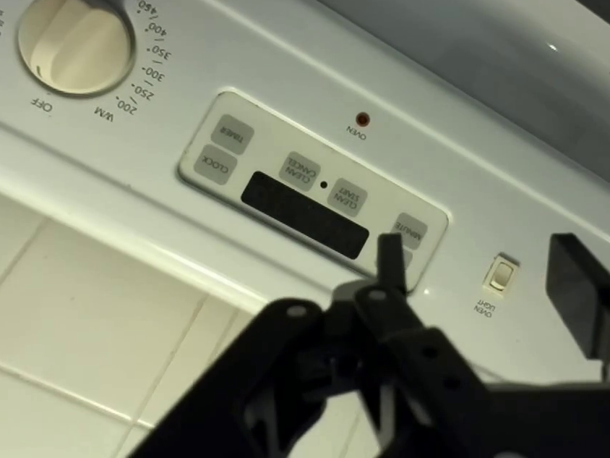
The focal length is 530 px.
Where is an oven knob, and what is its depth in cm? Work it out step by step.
Location: (75, 40)
Edges: (42, 85), (107, 3)
Apparent size = √((107 - 42)² + (85 - 3)²) = 105 px
True size ≈ 4.9 cm
Distance from the camera = focal length · true size / apparent size = 530 · 4.9 / 105 = 24.7 cm
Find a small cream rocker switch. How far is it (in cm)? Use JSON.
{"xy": [501, 276], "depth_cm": 31.1}
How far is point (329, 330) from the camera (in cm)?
12.0
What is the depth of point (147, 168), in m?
0.269
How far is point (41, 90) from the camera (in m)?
0.258
